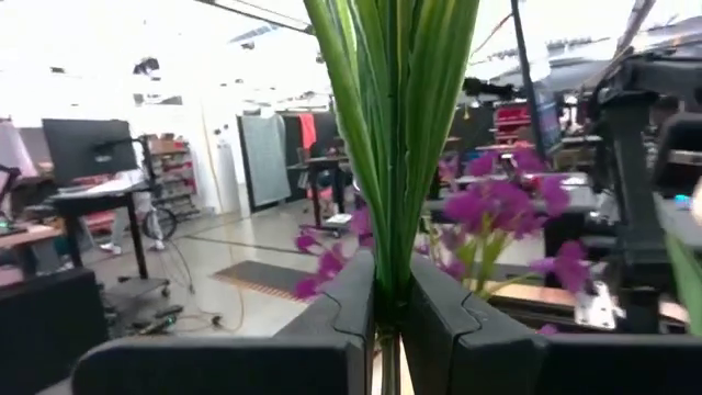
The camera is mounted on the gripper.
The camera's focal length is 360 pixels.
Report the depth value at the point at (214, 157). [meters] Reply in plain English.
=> In camera coordinates, the point at (214, 157) has a depth of 5.60 metres.
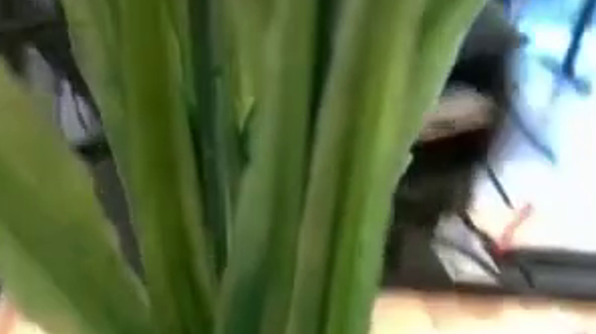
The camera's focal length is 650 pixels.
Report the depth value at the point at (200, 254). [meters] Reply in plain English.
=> In camera coordinates, the point at (200, 254) has a depth of 0.07 metres.
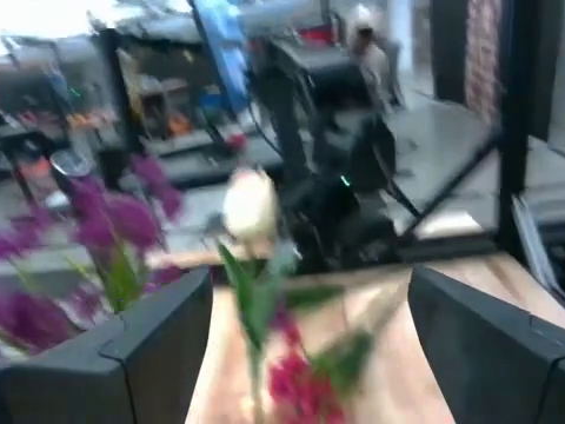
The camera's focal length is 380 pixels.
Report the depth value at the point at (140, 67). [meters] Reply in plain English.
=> In camera coordinates, the point at (140, 67) has a depth of 1.08 metres.
